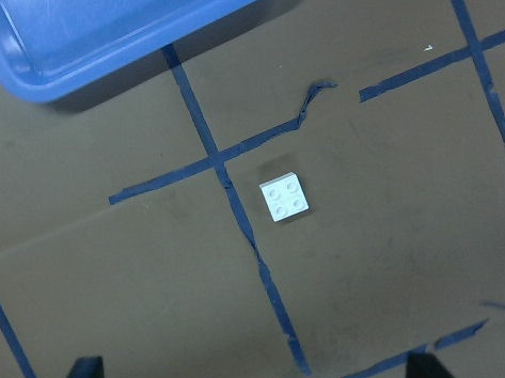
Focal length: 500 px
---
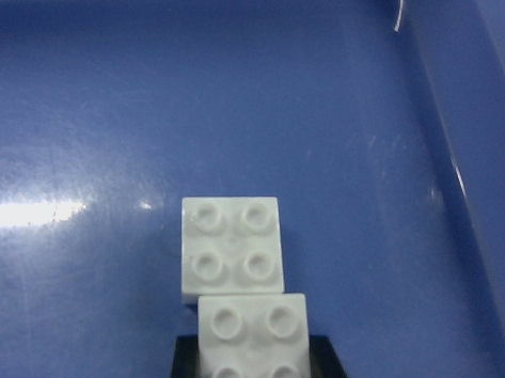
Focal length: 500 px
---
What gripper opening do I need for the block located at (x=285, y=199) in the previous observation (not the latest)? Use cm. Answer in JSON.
{"result_cm": 3.4}
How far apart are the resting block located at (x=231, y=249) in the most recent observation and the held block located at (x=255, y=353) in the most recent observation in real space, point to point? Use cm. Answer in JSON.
{"result_cm": 3.2}
